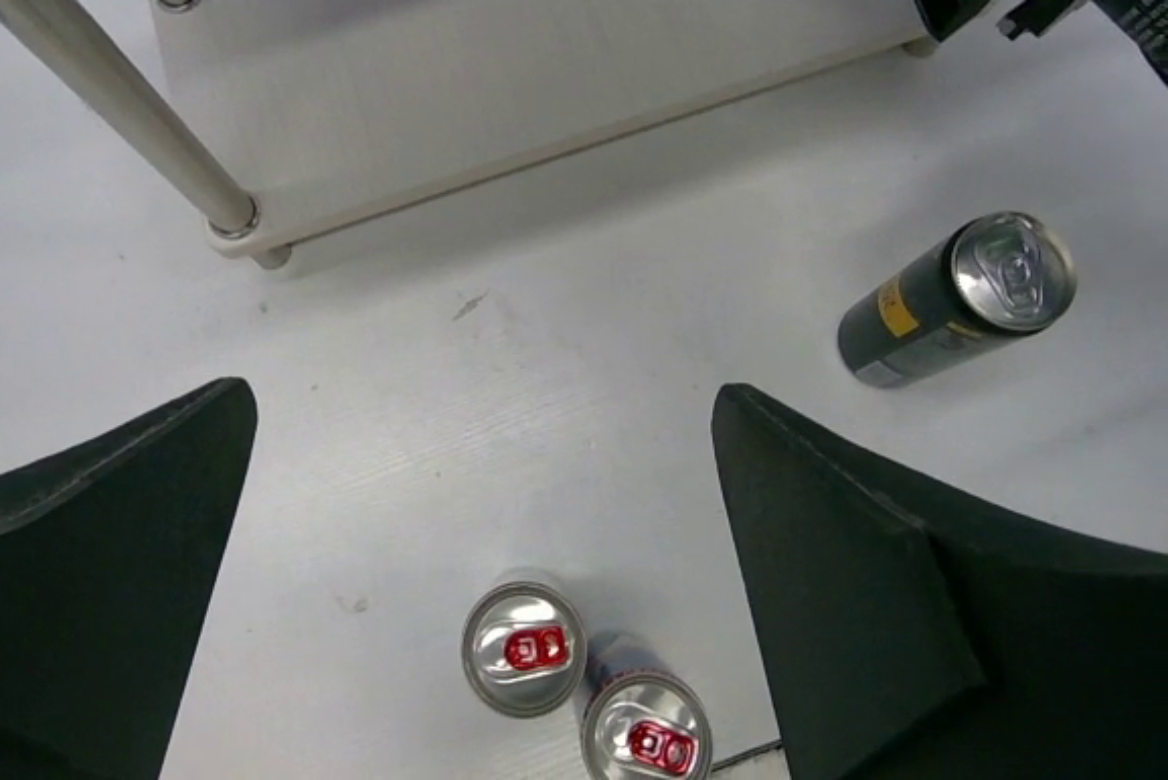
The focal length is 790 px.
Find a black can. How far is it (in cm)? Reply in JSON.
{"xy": [994, 284], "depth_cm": 34.3}
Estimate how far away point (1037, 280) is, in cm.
34.2
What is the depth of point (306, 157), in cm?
45.8
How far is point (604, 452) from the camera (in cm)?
47.0
